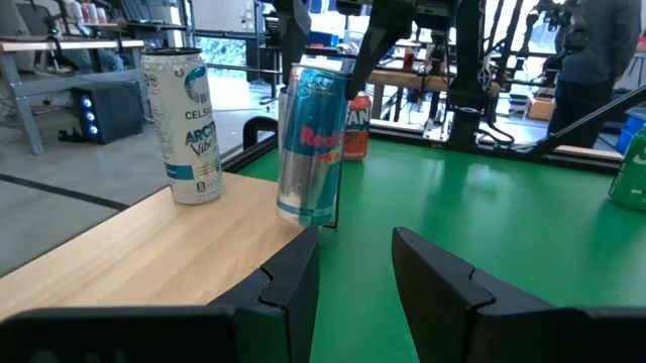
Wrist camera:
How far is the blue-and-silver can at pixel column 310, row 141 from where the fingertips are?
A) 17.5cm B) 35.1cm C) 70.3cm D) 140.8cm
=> A)
